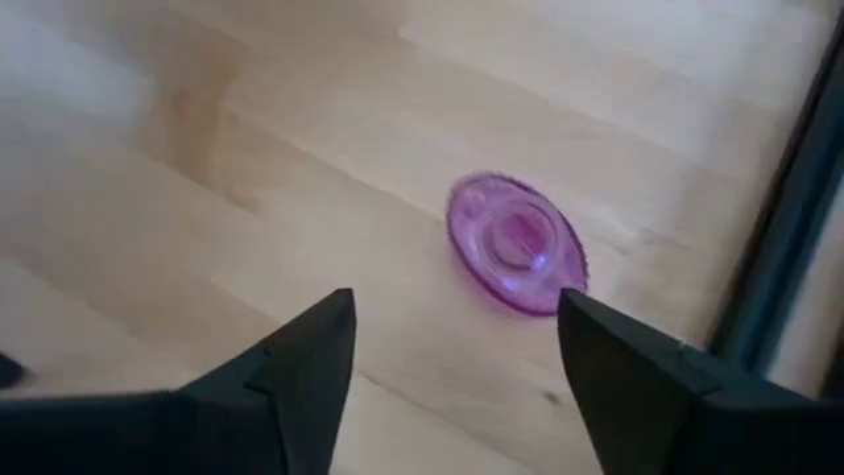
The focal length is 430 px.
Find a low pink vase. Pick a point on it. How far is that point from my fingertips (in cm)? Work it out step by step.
Where the fingertips would meet: at (461, 306), depth ≈ 10.9 cm
Low pink vase: at (518, 247), depth ≈ 16.6 cm
Forward = object depth − fingertip depth = 16.6 − 10.9 = 5.7 cm
Right of the fingertips ≈ 2.8 cm
Down from the fingertips ≈ -1.3 cm
Straight-line distance = √(forward² + right² + down²) = √(5.7² + 2.8² + (-1.3)²) = 6.5 cm
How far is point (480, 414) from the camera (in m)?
0.223
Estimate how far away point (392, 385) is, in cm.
22.9
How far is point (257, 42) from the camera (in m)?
0.278
